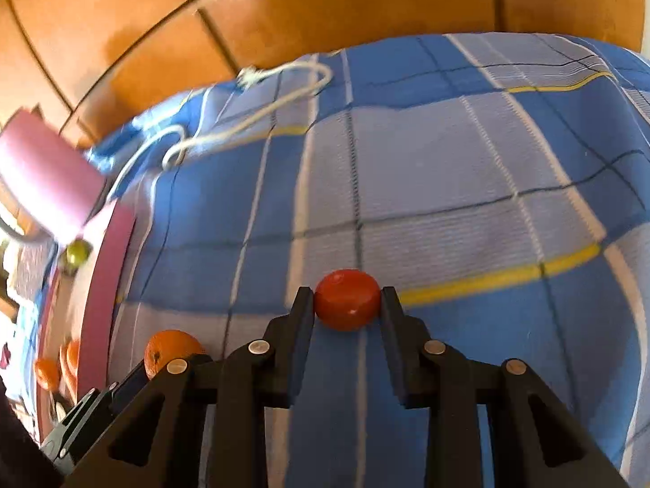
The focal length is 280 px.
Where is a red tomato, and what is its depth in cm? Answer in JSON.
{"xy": [347, 297], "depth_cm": 11.0}
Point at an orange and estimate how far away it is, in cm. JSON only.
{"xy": [166, 346], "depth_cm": 11.2}
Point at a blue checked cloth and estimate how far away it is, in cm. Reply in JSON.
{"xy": [524, 184], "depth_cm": 13.8}
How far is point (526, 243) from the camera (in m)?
0.120
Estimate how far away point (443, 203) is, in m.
0.149
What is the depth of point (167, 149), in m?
0.313
